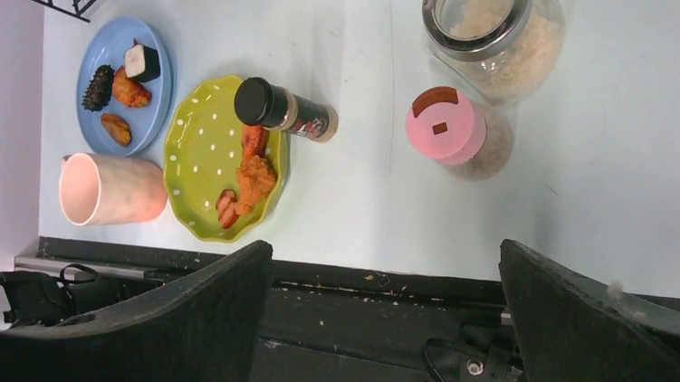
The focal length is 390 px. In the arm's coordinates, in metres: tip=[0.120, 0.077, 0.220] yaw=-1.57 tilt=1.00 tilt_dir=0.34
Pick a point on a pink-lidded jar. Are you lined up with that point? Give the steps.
Pink-lidded jar: at (459, 134)
Where the gripper would land, going straight down: (497, 231)
Gap right in the picture ≈ -0.003 m
Gap up in the picture ≈ 0.064 m
Picture right, in the arm's axes = (cos(yaw), sin(yaw)) = (cos(-1.57), sin(-1.57)) = (0.001, -1.000)
Picture up, in the arm's axes = (-sin(yaw), cos(yaw)) = (1.000, 0.001)
Move = gap right * picture right + gap up * picture up = -0.003 * (0.001, -1.000) + 0.064 * (1.000, 0.001) = (0.064, 0.003) m
Target = tip + move = (0.120, 0.077) + (0.064, 0.003) = (0.184, 0.080) m
Distance to move = sqrt(0.064^2 + 0.003^2) = 0.064 m
Lined up (within 0.02 m)? 0.064 >= 0.02, so no
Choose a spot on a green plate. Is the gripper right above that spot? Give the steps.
Green plate: at (204, 148)
Where the gripper would land, going straight down: (497, 231)
Gap right in the picture ≈ -0.354 m
Gap up in the picture ≈ 0.096 m
Picture right, in the arm's axes = (cos(yaw), sin(yaw)) = (cos(-1.57), sin(-1.57)) = (0.001, -1.000)
Picture up, in the arm's axes = (-sin(yaw), cos(yaw)) = (1.000, 0.001)
Move = gap right * picture right + gap up * picture up = -0.354 * (0.001, -1.000) + 0.096 * (1.000, 0.001) = (0.096, 0.354) m
Target = tip + move = (0.120, 0.077) + (0.096, 0.354) = (0.216, 0.431) m
Distance to move = sqrt(0.096^2 + 0.354^2) = 0.367 m
Lined up (within 0.02 m)? 0.367 >= 0.02, so no
